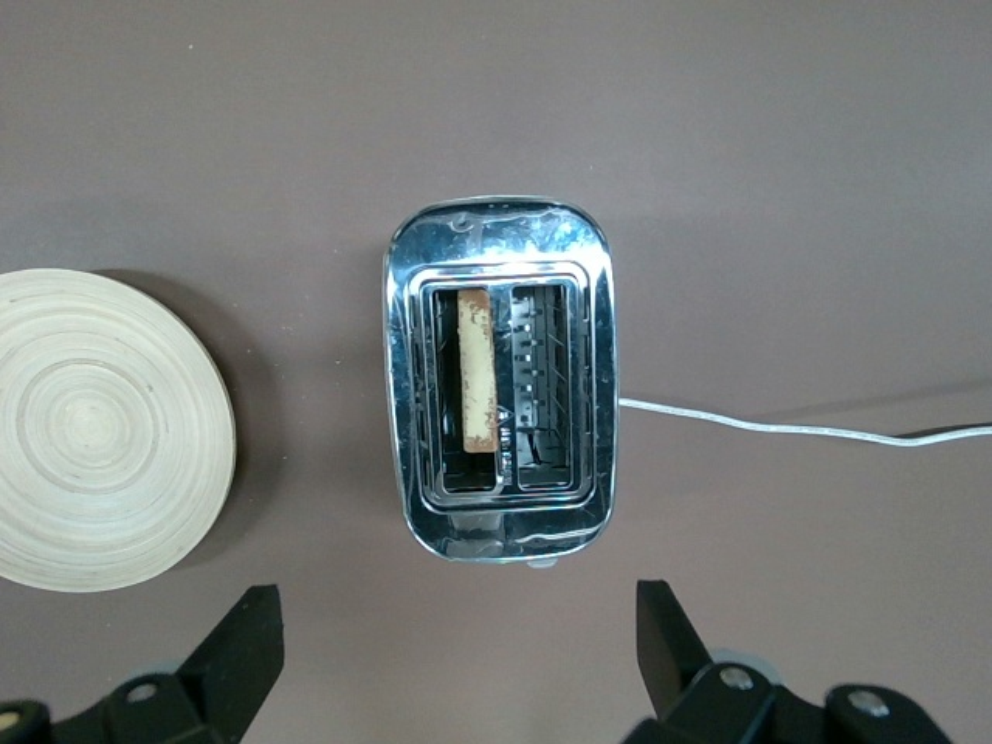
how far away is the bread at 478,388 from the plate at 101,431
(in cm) 39.8
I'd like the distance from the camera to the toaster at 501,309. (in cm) 39.6
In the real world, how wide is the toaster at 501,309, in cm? 15.5
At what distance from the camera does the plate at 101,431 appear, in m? 0.558
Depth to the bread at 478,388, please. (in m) 0.393
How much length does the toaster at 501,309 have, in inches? 9.7
